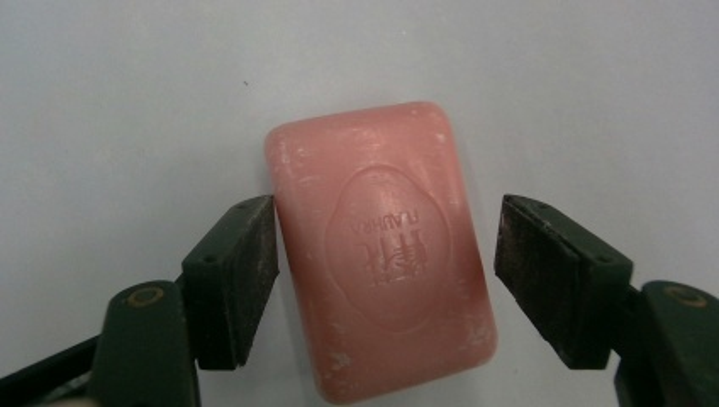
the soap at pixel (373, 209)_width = 1.9 inches
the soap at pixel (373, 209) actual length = 2.8 inches
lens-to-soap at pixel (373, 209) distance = 3.7 inches
